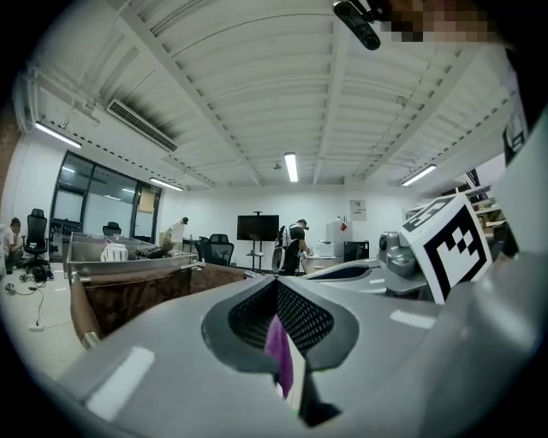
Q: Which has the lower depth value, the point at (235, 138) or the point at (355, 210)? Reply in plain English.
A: The point at (235, 138) sits closer.
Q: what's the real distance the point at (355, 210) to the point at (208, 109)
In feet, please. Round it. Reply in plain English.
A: Close to 13 ft.
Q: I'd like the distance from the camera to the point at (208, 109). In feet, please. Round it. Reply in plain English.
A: Around 5 ft.
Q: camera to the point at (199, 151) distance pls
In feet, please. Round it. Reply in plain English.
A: Roughly 8 ft.
